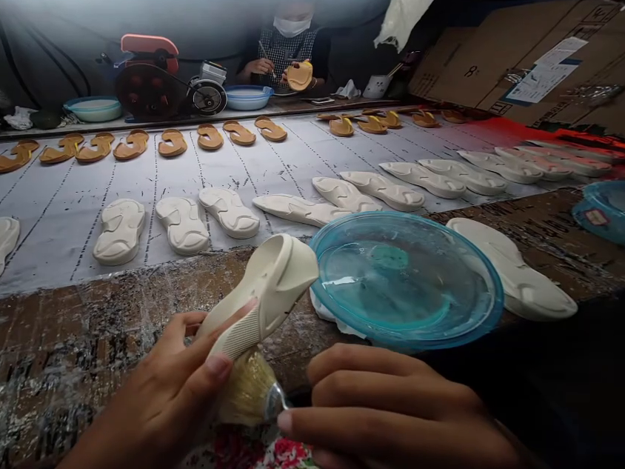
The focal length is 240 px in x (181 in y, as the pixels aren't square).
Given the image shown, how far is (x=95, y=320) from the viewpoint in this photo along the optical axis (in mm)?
265

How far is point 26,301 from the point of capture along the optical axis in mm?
251

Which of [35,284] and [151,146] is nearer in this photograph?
[35,284]

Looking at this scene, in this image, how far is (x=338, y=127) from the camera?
975 mm

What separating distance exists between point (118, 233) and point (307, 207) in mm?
408

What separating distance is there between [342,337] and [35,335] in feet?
1.36

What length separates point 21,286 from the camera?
28.3cm

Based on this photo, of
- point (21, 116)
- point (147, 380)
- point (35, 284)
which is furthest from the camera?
point (21, 116)

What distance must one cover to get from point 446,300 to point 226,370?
35.6 cm

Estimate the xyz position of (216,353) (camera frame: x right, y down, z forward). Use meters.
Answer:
(-0.055, 0.093, 0.133)

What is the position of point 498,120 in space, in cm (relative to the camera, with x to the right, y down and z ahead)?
(71.9, -62.4, 123.1)

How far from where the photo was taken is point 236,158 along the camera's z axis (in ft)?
2.32

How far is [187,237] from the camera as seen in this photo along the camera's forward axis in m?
0.40

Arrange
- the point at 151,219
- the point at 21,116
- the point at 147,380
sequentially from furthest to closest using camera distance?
the point at 21,116, the point at 151,219, the point at 147,380

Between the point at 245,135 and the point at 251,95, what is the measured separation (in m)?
0.39

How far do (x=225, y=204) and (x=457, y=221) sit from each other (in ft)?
1.57

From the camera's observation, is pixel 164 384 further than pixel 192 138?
No

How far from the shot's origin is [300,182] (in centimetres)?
66.6

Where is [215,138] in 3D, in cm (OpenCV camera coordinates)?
(-34.0, -46.7, 77.9)

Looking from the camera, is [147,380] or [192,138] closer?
[147,380]

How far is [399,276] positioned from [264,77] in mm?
1417

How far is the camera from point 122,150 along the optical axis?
24.07 inches

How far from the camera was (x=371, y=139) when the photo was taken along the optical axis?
38.21 inches
